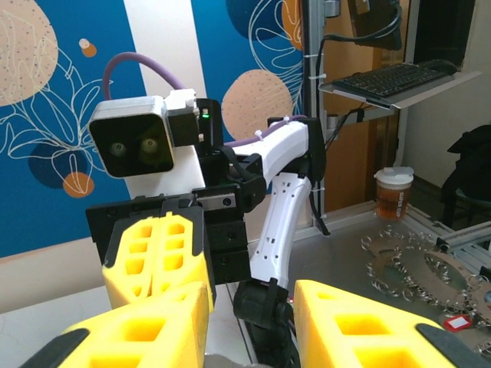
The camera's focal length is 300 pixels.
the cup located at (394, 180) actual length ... 14.7 cm
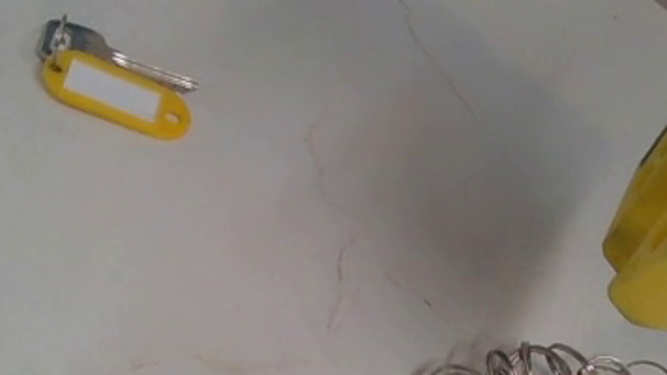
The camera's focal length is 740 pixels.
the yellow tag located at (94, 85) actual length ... 4.9 cm
